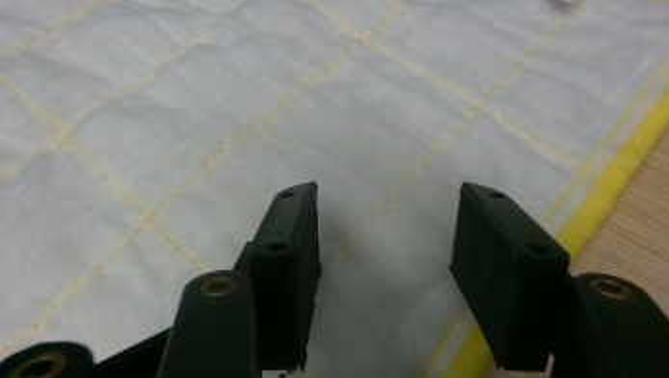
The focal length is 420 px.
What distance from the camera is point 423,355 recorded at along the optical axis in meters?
0.099

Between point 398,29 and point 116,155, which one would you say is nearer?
point 116,155

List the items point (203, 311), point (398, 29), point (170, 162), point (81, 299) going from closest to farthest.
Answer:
1. point (203, 311)
2. point (81, 299)
3. point (170, 162)
4. point (398, 29)

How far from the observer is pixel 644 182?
0.120 meters

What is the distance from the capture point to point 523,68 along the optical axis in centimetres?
14.4

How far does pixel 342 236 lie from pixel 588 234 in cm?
6.8

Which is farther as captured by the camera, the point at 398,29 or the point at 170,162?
the point at 398,29

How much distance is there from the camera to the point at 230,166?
12.8 centimetres

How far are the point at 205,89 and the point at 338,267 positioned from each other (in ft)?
0.253

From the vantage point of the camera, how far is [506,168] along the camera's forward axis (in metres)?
0.124

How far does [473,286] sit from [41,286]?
109 millimetres

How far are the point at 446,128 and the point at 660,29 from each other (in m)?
0.095

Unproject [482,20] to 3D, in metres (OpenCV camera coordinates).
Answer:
(0.056, -0.063, 0.156)

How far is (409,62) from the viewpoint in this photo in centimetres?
14.6

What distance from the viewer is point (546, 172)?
0.123m

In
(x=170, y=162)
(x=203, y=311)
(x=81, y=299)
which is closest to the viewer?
(x=203, y=311)

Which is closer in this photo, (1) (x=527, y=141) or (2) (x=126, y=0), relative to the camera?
(1) (x=527, y=141)

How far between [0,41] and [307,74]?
0.115 metres

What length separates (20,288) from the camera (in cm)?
11.1

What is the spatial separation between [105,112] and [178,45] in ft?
0.118

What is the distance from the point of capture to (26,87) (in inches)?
5.77

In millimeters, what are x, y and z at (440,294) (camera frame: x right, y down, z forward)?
(27, 27, 106)

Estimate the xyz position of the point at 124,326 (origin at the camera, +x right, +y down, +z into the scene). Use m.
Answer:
(-0.053, 0.035, 0.105)
